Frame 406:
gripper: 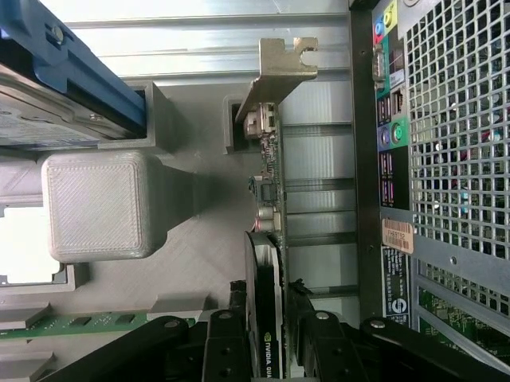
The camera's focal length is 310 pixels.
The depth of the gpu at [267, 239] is 15.2 centimetres.
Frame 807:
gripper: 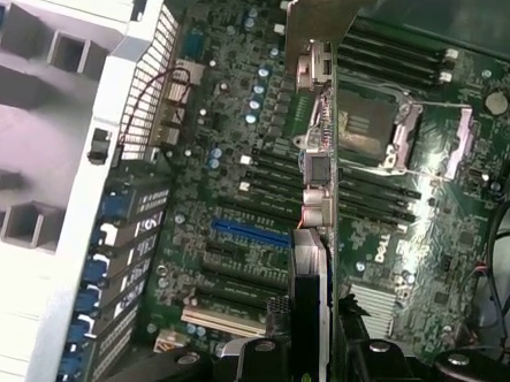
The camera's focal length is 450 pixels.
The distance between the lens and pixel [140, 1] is 26.3 centimetres.
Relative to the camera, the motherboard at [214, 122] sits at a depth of 39.7 centimetres.
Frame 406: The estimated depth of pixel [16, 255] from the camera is 19.9 centimetres.
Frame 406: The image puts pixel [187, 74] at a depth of 22.4 centimetres.
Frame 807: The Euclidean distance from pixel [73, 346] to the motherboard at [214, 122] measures 20.2 centimetres.
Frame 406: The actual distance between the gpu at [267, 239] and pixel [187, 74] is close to 14.1 centimetres.
